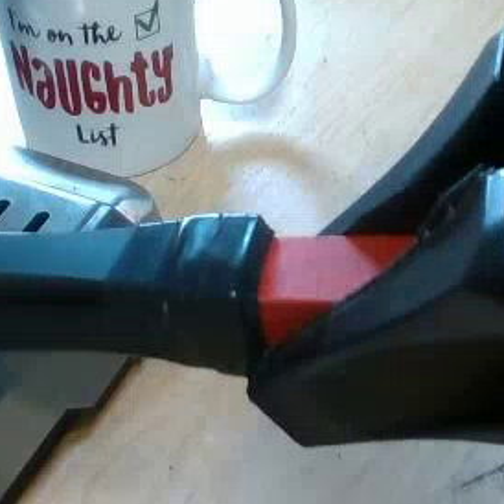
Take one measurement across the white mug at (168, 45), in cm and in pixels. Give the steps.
Physical span ~ 12.2 cm
Opposite edges: (2, 45), (295, 45)
Span in the image = 295 - 2 = 293 px
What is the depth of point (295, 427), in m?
0.225
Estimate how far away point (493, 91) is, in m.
0.195
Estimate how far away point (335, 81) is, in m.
0.527
